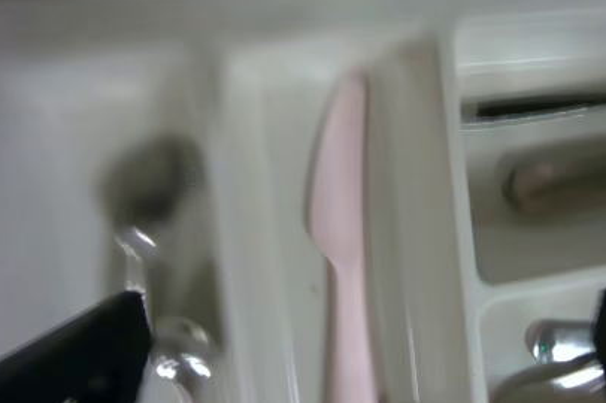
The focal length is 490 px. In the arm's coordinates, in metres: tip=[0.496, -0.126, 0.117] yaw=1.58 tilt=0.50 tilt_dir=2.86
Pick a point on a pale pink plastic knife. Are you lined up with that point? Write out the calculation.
Pale pink plastic knife: pixel (336, 218)
Going straight down, the gripper lands at: (331, 228)
Offset right in the image ≈ 0.002 m
Offset up in the image ≈ 0.004 m
Image right, in the arm's axes = (cos(yaw), sin(yaw)) = (cos(1.58), sin(1.58)) = (-0.009, 1.000)
Image up, in the arm's axes = (-sin(yaw), cos(yaw)) = (-1.000, -0.009)
Move = offset right × image right + offset up × image up = 0.002 × (-0.009, 1.000) + 0.004 × (-1.000, -0.009) = (-0.004, 0.002) m
New position = tip + move = (0.496, -0.126) + (-0.004, 0.002) = (0.492, -0.124) m
Distance to move = √((-0.004)² + 0.002²) = 0.004 m
Lined up (within 0.02 m)? 0.004 < 0.02, so yes
